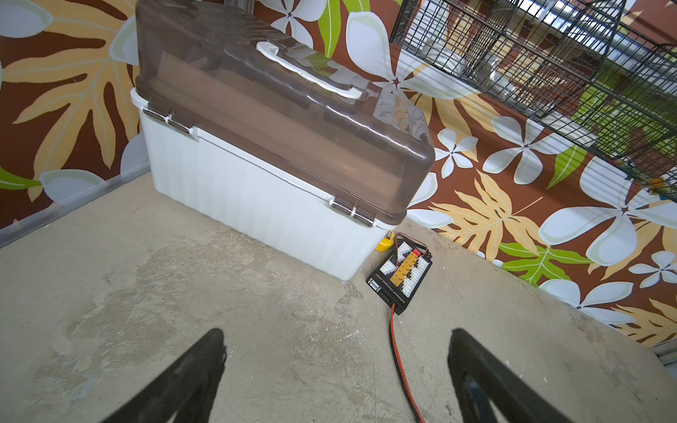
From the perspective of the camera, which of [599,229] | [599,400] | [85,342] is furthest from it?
[599,229]

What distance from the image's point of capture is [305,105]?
0.736 ft

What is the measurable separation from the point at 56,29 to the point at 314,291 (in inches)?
15.32

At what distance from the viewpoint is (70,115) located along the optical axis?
288 mm

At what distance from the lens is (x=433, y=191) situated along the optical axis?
0.55 meters

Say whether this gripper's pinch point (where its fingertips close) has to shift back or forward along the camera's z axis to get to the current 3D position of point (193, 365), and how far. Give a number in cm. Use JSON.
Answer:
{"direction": "back", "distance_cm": 2.0}

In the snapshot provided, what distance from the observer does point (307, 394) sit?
0.804 ft

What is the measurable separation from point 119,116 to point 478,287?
2.213 feet

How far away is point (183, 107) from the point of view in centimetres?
24.9

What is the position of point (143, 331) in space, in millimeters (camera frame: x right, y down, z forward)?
(-187, 111, 229)

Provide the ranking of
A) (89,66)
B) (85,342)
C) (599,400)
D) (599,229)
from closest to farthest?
(85,342), (89,66), (599,400), (599,229)

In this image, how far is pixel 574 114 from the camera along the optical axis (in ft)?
1.32

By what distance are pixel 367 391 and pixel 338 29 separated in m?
0.53

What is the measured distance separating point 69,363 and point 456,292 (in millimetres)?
507

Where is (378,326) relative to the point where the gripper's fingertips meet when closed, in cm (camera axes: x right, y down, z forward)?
(5.8, 10.2, 23.6)

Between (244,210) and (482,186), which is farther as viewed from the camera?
(482,186)

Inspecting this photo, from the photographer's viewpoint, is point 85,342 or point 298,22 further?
point 298,22

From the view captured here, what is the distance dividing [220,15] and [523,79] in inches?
18.11

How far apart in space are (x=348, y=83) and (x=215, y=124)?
157mm

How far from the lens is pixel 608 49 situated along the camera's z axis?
251mm

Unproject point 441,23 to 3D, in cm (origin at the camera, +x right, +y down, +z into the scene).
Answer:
(17.2, -28.4, 38.7)

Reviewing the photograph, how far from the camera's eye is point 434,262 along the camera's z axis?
0.48 m

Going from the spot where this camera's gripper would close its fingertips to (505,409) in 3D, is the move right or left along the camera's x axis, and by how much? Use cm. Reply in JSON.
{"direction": "right", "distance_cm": 4.7}

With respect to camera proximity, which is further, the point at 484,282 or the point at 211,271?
the point at 484,282

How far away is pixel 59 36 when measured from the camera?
0.25 m

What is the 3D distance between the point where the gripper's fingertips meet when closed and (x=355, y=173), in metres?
0.18

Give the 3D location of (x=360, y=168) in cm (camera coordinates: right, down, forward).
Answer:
(2.4, -3.9, 24.4)
